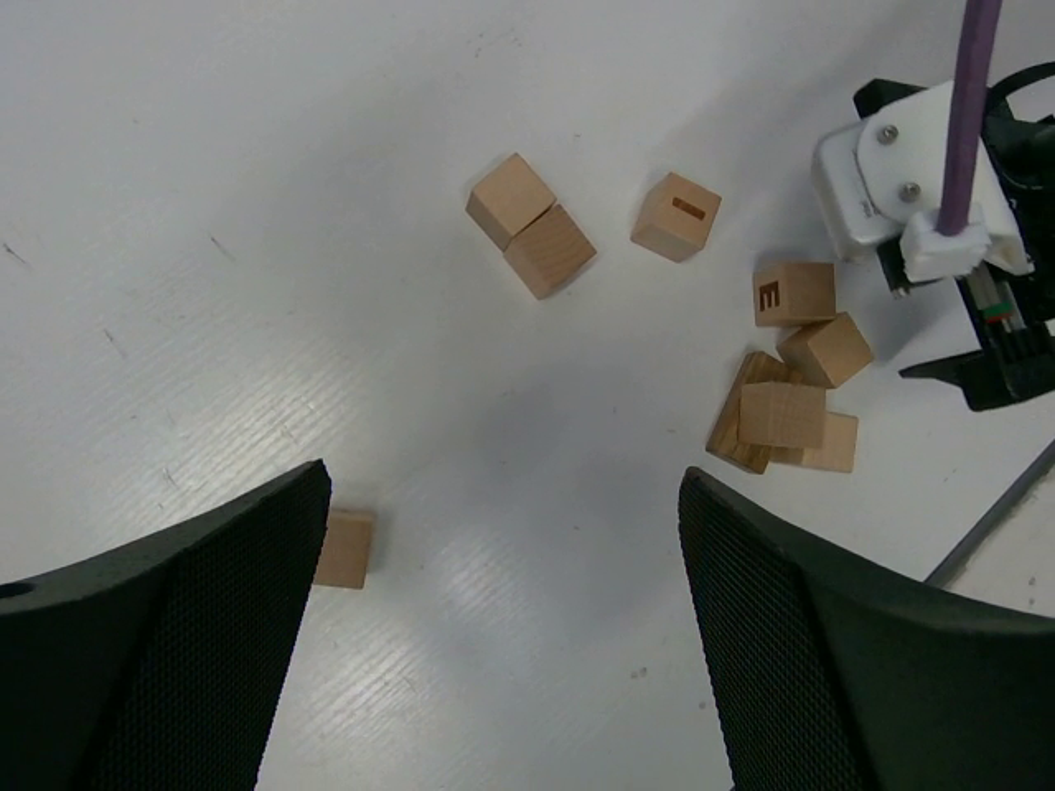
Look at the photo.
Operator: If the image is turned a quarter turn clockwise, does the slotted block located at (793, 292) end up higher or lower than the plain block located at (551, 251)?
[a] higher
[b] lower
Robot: b
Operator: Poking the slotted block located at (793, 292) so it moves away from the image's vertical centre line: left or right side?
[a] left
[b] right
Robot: a
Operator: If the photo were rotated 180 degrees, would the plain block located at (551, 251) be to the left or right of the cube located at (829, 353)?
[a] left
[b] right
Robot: b
